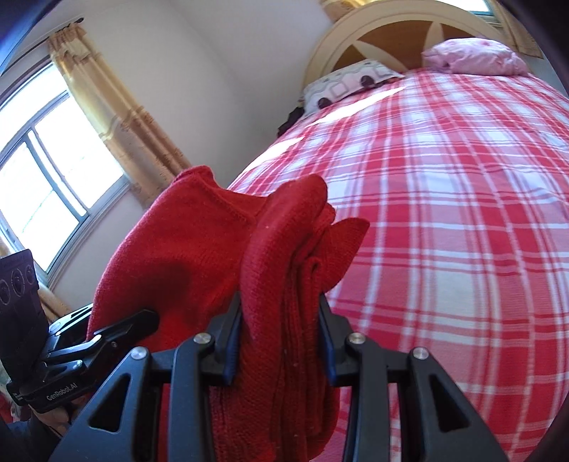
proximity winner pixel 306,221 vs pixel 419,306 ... Pixel 306,221
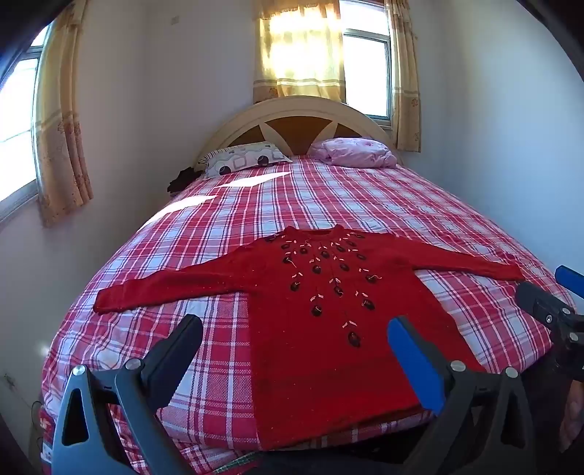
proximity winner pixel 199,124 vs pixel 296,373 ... Pixel 296,373
